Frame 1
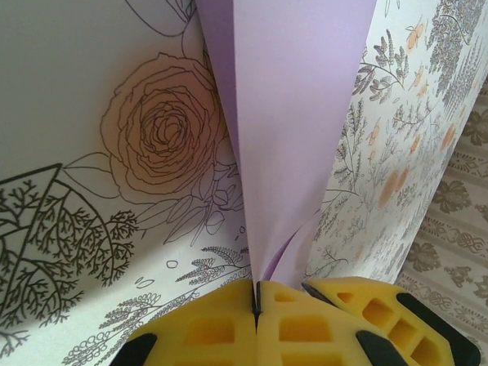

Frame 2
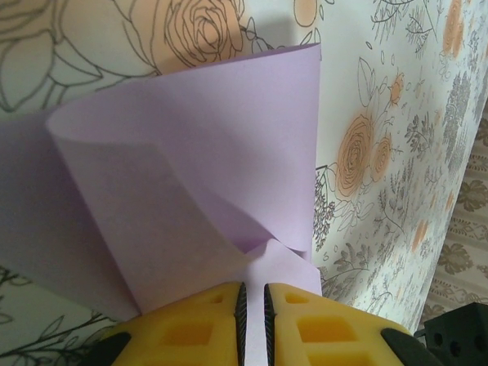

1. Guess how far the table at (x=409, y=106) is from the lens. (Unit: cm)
20.1 centimetres
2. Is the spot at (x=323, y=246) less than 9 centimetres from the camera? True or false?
false
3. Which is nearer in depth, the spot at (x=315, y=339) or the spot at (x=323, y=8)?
the spot at (x=315, y=339)
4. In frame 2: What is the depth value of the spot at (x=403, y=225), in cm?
27.9 centimetres
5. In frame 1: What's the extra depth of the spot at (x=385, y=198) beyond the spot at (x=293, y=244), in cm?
14.9 centimetres
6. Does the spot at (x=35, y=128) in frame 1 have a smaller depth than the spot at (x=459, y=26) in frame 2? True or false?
true
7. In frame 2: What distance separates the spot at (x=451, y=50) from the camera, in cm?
25.7 centimetres
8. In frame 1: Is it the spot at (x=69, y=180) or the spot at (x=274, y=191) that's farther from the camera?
the spot at (x=274, y=191)
